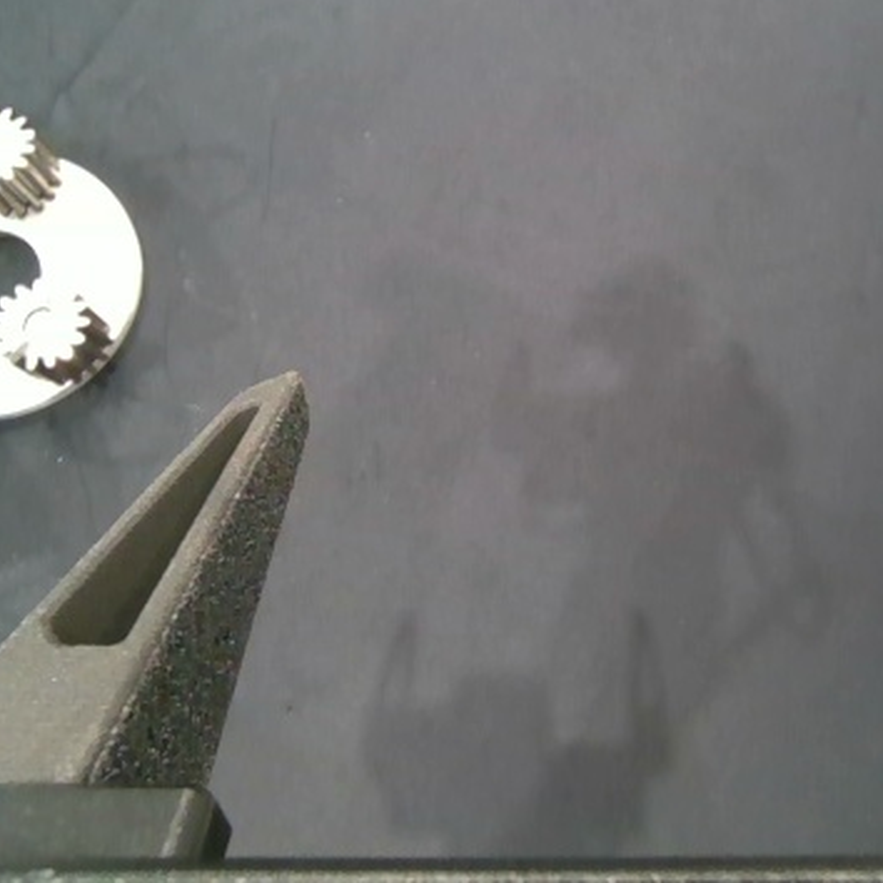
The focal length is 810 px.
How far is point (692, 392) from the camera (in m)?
0.403
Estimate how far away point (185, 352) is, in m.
0.389
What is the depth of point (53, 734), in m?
0.068
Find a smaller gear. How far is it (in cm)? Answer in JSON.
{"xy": [53, 335], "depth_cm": 35.1}
